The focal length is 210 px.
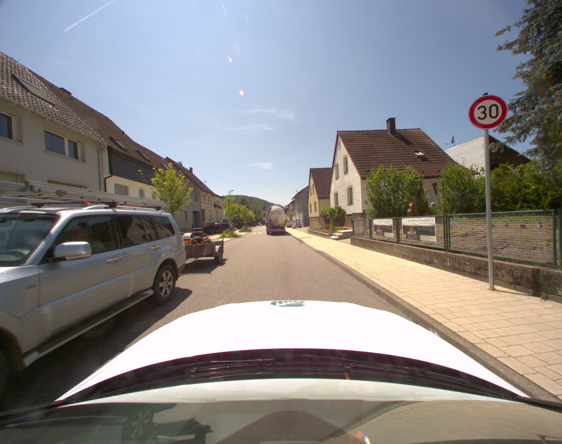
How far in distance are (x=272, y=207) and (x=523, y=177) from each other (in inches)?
843

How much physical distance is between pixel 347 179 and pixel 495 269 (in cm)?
1471

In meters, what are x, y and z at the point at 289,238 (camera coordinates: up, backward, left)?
(-1.73, -21.02, -0.42)

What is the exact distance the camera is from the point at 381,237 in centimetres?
846

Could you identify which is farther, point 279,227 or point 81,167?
point 279,227

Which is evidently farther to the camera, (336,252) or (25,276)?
(336,252)

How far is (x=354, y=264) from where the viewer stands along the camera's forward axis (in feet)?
21.6

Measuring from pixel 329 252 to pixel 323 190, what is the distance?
2158cm

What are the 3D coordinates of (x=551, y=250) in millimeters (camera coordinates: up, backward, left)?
(-464, -3272, -4150)

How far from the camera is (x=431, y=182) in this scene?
15671 millimetres

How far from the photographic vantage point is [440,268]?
5.32 m

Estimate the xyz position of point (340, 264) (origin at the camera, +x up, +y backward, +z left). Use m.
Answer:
(-1.43, -6.91, -1.83)

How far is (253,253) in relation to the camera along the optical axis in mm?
10614

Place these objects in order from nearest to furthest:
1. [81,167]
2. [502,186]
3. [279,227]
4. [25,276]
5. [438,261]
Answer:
[25,276] < [438,261] < [502,186] < [81,167] < [279,227]

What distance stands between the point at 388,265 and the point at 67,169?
54.8ft

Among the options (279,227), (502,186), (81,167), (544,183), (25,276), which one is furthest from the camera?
(279,227)

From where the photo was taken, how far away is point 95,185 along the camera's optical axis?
534 inches

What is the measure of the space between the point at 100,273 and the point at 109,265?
168 millimetres

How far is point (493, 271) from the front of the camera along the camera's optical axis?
4037mm

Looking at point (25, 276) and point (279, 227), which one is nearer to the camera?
point (25, 276)

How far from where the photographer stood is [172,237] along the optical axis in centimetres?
459

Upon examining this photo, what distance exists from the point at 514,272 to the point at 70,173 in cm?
1849

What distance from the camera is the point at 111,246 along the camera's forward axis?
2.84m
